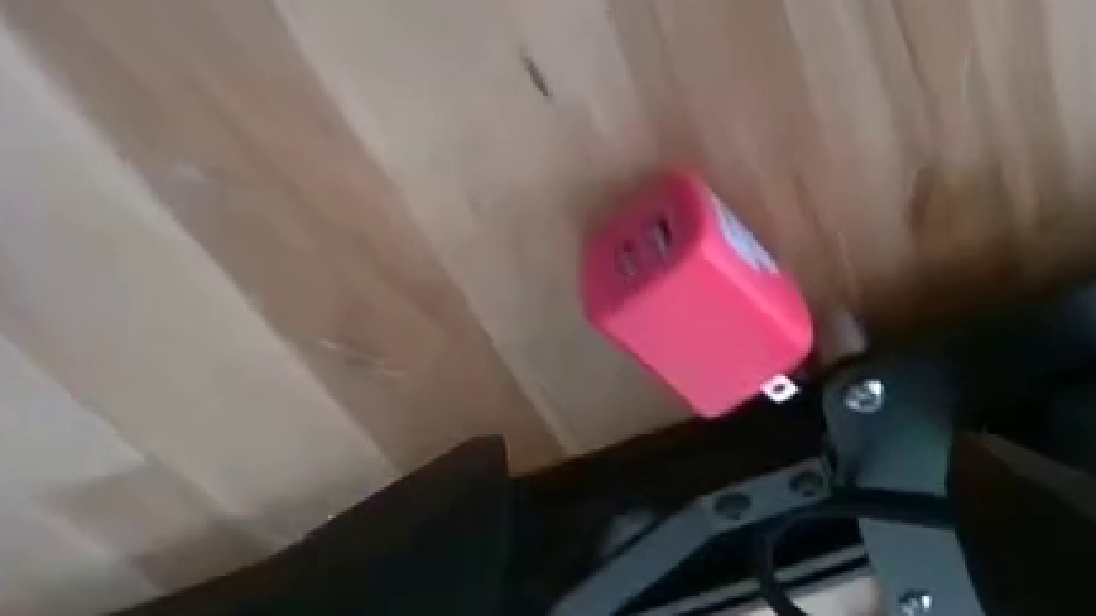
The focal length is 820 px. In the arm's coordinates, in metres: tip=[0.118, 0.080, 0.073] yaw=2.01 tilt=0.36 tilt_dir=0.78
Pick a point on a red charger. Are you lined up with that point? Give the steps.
Red charger: pixel (693, 299)
Going straight down, the gripper lands at: (664, 143)
Gap right in the picture ~ 0.002 m
Gap up in the picture ~ -0.017 m
Picture right, in the arm's axes = (cos(yaw), sin(yaw)) = (cos(2.01), sin(2.01)) = (-0.425, 0.905)
Picture up, in the arm's axes = (-sin(yaw), cos(yaw)) = (-0.905, -0.425)
Move = gap right * picture right + gap up * picture up = 0.002 * (-0.425, 0.905) + (-0.017) * (-0.905, -0.425) = (0.015, 0.009) m
Target = tip + move = (0.118, 0.080) + (0.015, 0.009) = (0.133, 0.089) m
Distance to move = sqrt(0.015**2 + 0.009**2) = 0.017 m
Lined up (within 0.02 m)? 0.017 < 0.02, so yes
